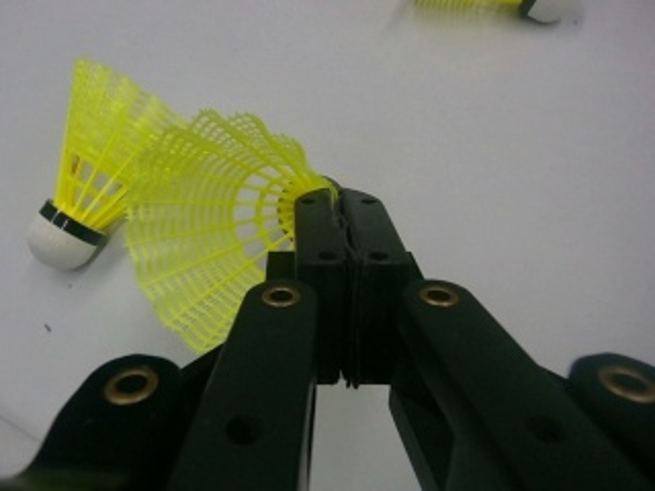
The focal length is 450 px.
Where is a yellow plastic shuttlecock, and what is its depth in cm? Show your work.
Position in the image: (119, 117)
Edges: (29, 240), (136, 85)
Span in pixels = √((136 − 29)² + (240 − 85)²) = 188 px
Real span ≈ 7.6 cm
Depth = focal length × real span / span in pixels = 450 × 7.6 / 188 = 18.2 cm
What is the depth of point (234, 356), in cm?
6.4
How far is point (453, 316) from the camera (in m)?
0.07
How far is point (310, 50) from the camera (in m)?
0.25
